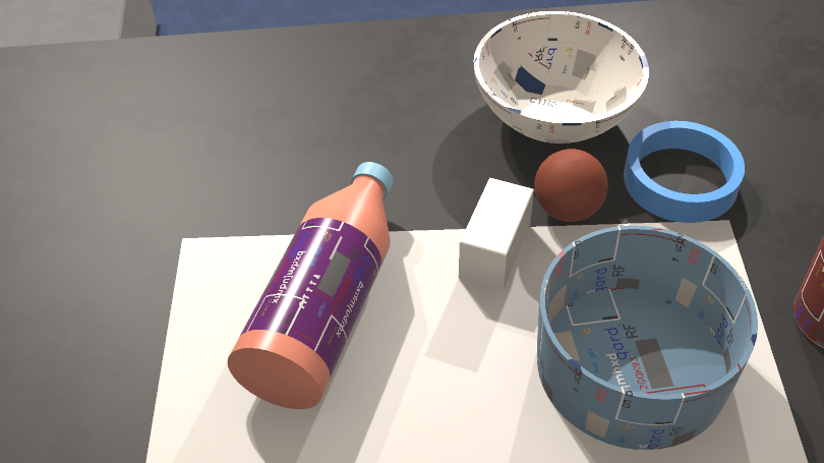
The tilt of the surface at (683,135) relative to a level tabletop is 90 deg.
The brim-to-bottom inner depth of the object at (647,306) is 0.063 meters.
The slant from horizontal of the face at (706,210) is 90 deg.
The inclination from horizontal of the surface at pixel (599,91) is 45 deg.
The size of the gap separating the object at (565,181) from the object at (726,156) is 0.027 meters.
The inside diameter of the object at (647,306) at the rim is 0.134 meters.
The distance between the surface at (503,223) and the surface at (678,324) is 0.145 meters.
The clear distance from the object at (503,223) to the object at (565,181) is 0.007 meters.
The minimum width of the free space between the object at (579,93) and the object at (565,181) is 0.017 meters.
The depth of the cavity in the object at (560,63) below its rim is 0.053 meters.
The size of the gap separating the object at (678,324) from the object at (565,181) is 0.053 meters.
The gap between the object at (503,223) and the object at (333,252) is 0.051 meters.
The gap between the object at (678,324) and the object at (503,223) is 0.039 meters.
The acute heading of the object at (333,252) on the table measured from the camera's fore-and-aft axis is 19 deg.
